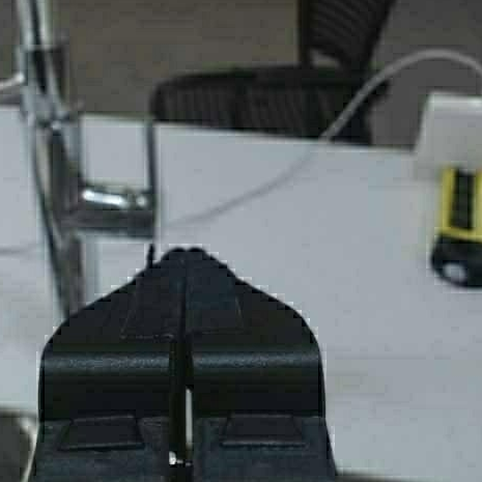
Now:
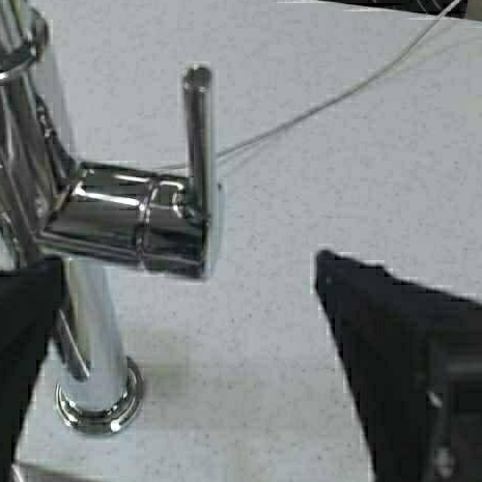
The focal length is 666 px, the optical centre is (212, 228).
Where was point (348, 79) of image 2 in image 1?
[261, 182]
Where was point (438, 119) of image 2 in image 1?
[323, 205]
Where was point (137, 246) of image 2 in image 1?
[118, 222]
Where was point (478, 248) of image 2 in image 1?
[347, 281]
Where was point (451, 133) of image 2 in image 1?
[332, 213]
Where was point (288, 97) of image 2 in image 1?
[219, 194]
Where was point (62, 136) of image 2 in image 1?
[80, 163]
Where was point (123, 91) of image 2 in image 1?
hidden
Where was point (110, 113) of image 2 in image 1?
hidden
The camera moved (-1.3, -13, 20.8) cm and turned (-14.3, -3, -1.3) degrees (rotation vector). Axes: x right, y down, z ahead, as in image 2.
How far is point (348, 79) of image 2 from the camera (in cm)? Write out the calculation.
In image 1: (261, 182)
Lens distortion: small
Without the rotation = (261, 182) rotated by (14.3, 3, 1.3) degrees = (303, 9)
Disparity in y = 9 - 79 = -70 px
Pixels from centre = 9 - 228 = -219 px
Depth = (focal length × move down - pixels from centre × move ahead) / disparity = (666 × (-13) - (-219) × 20.8) / (-70) = (-8658 - (-4555.2)) / (-70) = -4102.8 / (-70) = 58.6 cm
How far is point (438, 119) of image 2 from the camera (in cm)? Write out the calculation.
In image 1: (323, 205)
Lens distortion: small
Without the rotation = (323, 205) rotated by (14.3, 3, 1.3) degrees = (367, 35)
Disparity in y = 35 - 119 = -84 px
Pixels from centre = 35 - 228 = -193 px
Depth = (focal length × move down - pixels from centre × move ahead) / disparity = (666 × (-13) - (-193) × 20.8) / (-84) = (-8658 - (-4014.4)) / (-84) = -4643.6 / (-84) = 55.3 cm
